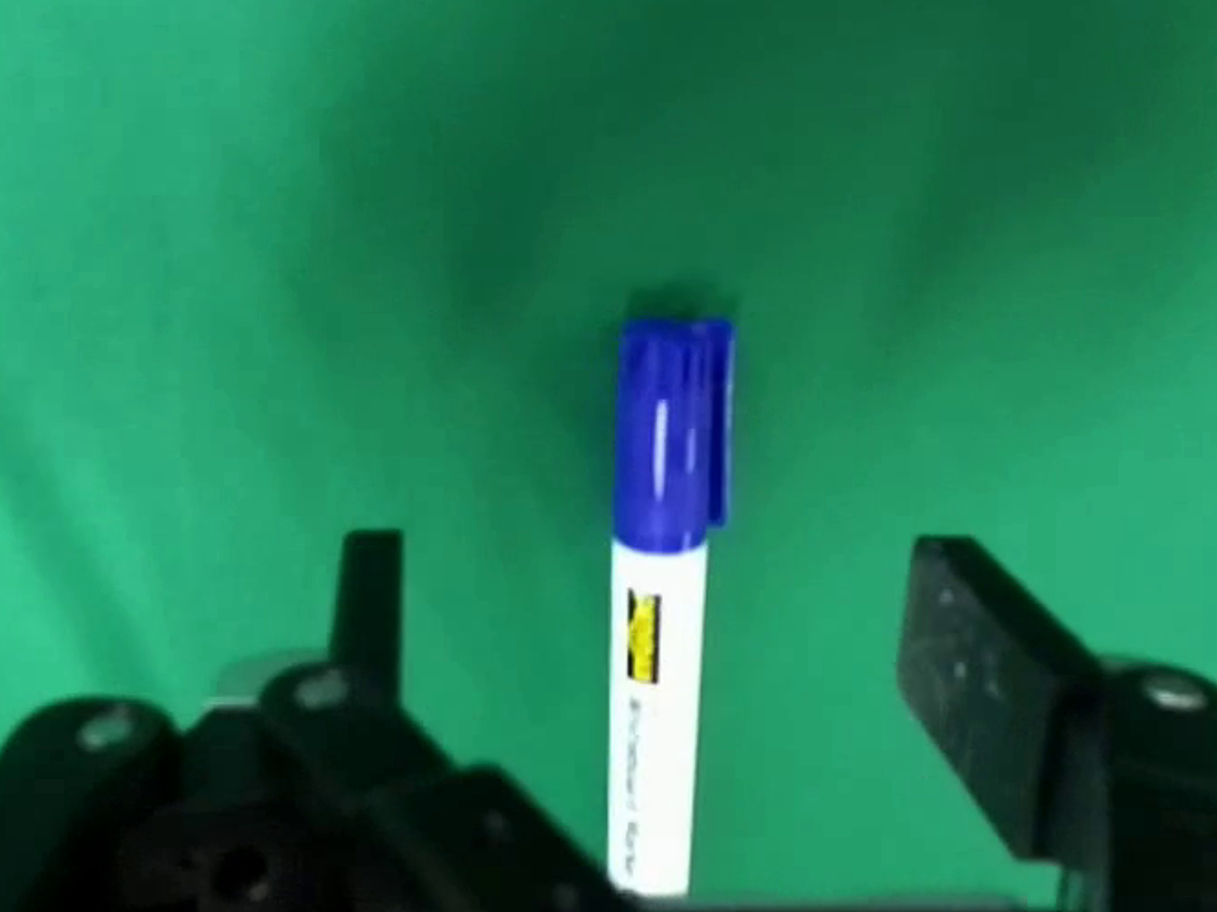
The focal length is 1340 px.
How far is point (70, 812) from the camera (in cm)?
10.8
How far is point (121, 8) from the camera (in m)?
0.193
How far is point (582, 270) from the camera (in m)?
0.216
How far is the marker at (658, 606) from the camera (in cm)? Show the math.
Physical size ≈ 1.6 cm
Endpoints: (609, 605), (704, 608)
Apparent size = √((704 − 609)² + (608 − 605)²) = 95 px
Depth = focal length × physical size / apparent size = 1340 × 1.6 / 95 = 22.6 cm
